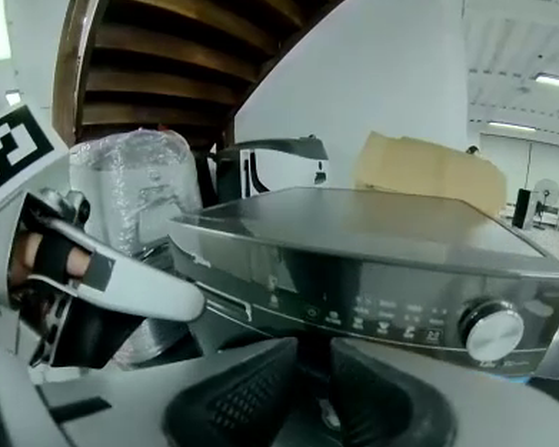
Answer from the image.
does the control panel at column 418, row 286 sit closer to the lens than the point at column 493, row 189 does
Return a boolean.

True

Is the camera closer to the point at column 358, row 247 than to the point at column 156, row 246? Return a boolean.

True

Which is farther away in this picture, the point at column 339, row 54 or the point at column 299, row 226?

The point at column 339, row 54

Distance from camera to the point at column 491, row 82: does it exceed 1000 mm? Return a boolean.

True

Estimate the camera's range to the point at column 419, row 110. Use mm.

1078 mm

Roughly how far is the point at column 358, row 247 from the control panel at column 418, row 286 in the actual scene (mm)?

70 mm

